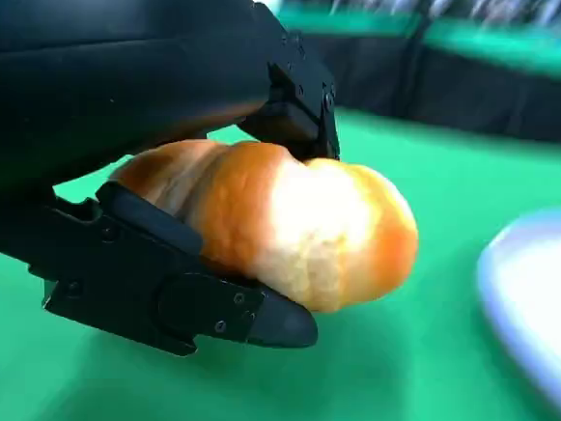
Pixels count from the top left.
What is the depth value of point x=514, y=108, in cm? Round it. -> roughly 79 cm
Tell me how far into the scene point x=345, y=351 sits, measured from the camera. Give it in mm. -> roughly 162 mm
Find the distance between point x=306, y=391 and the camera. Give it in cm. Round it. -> roughly 14 cm
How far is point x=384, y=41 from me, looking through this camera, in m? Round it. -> roughly 0.80 m
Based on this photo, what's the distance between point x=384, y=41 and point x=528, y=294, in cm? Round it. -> roughly 74 cm
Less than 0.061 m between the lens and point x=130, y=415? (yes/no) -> no
